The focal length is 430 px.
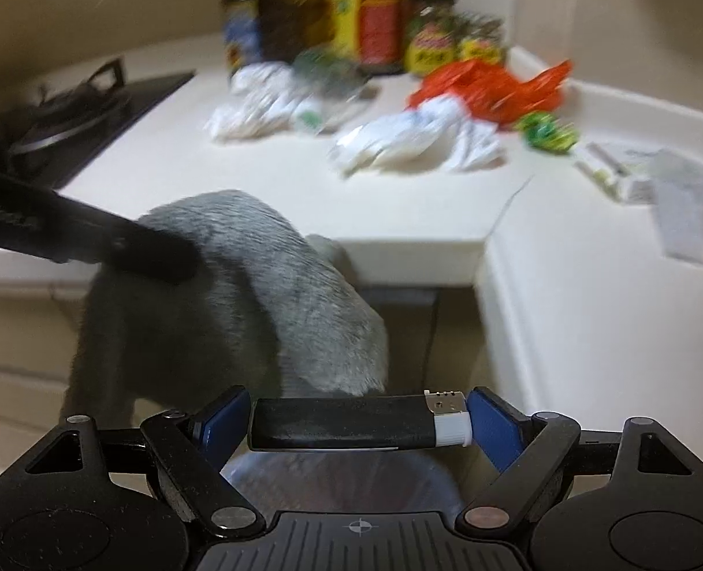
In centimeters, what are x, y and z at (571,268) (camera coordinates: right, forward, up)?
(13.2, 23.8, 1.0)

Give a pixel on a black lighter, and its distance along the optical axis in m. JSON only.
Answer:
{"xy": [340, 428], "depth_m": 0.120}

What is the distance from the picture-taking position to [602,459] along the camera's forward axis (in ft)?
0.243

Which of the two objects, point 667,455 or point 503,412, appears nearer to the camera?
point 667,455

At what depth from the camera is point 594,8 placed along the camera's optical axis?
1.043 ft

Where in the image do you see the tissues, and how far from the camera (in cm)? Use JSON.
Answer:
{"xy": [406, 145], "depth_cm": 31.7}

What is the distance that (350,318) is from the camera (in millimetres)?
193

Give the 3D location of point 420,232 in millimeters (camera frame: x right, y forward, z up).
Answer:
(43, 265, 33)

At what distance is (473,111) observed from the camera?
1.229 ft

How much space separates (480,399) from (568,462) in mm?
44

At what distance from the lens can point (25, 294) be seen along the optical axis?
333mm

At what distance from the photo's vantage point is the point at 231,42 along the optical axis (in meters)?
0.471

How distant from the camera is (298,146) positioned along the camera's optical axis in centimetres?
36.9

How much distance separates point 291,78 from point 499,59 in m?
0.291

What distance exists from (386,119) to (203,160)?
6.60 inches

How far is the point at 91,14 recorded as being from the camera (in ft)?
2.079

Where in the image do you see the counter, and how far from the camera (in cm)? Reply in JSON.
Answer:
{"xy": [418, 202], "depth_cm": 29.3}

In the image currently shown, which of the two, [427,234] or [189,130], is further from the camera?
[189,130]

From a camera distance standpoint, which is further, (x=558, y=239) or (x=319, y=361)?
(x=558, y=239)

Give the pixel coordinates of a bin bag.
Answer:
(337, 485)

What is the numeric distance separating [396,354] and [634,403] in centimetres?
21.7
